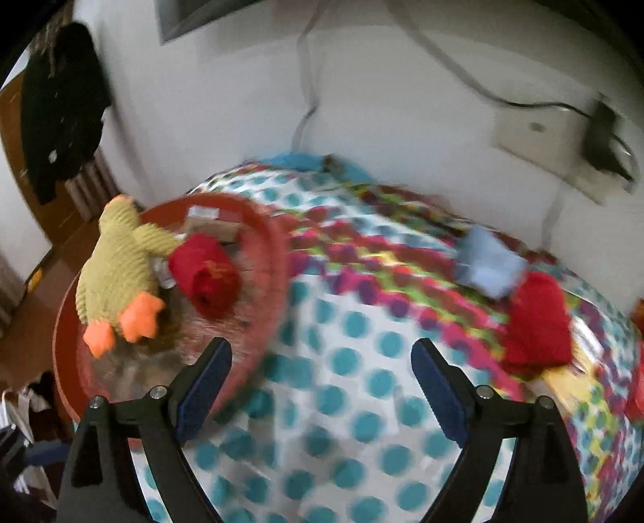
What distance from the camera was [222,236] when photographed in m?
0.27

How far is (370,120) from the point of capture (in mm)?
285

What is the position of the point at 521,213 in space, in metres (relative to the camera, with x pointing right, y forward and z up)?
(0.259, 0.237, 0.077)

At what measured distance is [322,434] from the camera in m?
0.15

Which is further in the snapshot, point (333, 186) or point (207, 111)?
point (207, 111)

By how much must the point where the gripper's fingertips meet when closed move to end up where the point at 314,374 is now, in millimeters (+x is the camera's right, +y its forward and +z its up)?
(-6, 44, -38)

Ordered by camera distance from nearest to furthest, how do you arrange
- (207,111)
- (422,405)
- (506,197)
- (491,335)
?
(422,405), (491,335), (506,197), (207,111)

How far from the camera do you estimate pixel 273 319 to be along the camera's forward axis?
17.5 cm

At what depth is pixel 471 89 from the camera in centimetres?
17.9

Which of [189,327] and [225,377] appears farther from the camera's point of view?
[189,327]

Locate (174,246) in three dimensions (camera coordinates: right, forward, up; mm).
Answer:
(-157, 230, 28)

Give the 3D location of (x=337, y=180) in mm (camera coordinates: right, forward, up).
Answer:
(23, 358, 140)

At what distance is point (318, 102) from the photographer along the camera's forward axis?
0.997 feet

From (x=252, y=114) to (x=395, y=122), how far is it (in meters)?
0.27

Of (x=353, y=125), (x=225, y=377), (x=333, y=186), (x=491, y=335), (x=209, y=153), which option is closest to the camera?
(x=225, y=377)

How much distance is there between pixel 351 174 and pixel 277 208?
12.1 cm

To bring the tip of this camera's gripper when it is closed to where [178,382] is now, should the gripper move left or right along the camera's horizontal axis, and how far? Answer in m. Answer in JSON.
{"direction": "left", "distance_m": 0.052}

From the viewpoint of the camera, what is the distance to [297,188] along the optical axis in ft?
1.12

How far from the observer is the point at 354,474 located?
131 mm

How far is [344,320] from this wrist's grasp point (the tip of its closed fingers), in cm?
8.6

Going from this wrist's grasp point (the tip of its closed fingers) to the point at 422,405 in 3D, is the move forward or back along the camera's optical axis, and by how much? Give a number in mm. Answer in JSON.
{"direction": "forward", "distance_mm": 31}

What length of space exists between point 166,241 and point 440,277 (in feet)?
0.95

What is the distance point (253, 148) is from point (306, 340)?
423 mm

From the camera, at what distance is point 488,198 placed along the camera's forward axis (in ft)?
0.85

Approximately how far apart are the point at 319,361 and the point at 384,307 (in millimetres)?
76

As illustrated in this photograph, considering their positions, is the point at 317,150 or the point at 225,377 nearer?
the point at 225,377

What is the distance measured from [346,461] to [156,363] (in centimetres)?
19.0
